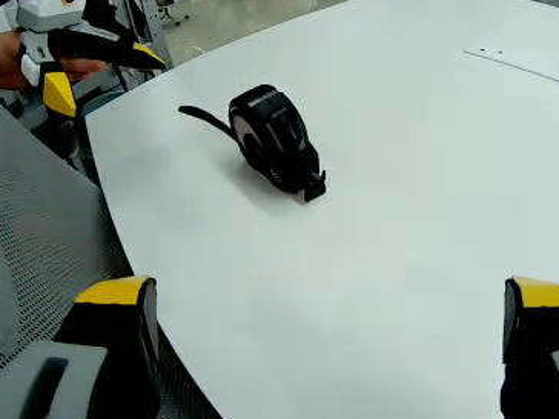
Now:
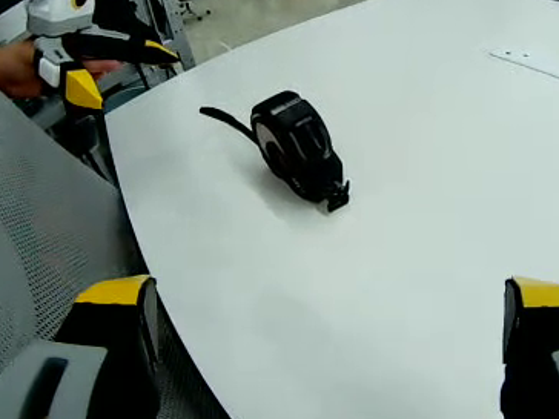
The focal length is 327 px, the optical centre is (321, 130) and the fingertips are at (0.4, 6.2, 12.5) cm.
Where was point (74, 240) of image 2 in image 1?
[58, 238]
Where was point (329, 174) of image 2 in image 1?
[306, 165]
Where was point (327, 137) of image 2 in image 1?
[303, 128]
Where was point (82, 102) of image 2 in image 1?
[58, 107]
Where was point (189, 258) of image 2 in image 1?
[176, 255]
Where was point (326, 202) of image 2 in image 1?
[302, 192]
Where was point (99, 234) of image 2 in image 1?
[83, 232]
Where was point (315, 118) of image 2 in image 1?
[291, 110]
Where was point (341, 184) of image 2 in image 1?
[318, 175]
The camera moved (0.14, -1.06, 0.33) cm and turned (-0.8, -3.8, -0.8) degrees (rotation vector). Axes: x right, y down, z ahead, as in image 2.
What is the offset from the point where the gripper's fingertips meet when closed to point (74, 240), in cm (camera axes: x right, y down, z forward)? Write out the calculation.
In image 1: (58, 238)
Lens distortion: too large to triangulate
Depth ≈ 21.2 cm
Right of the camera ≈ -21.4 cm
Down from the camera ≈ 9.5 cm
From the fingertips = (right, down, depth) − fingertips = (-21.4, 9.5, 21.2) − (0.4, 6.2, 12.5) = (-21.8, 3.3, 8.7) cm
Between the fingers? no
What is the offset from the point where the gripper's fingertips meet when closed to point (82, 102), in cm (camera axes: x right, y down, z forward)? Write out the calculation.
In image 1: (58, 107)
Lens distortion: too large to triangulate
Depth ≈ 22.5 cm
Right of the camera ≈ -20.5 cm
Down from the camera ≈ -2.4 cm
From the fingertips = (right, down, depth) − fingertips = (-20.5, -2.4, 22.5) − (0.4, 6.2, 12.5) = (-20.9, -8.6, 10.0) cm
Between the fingers? no
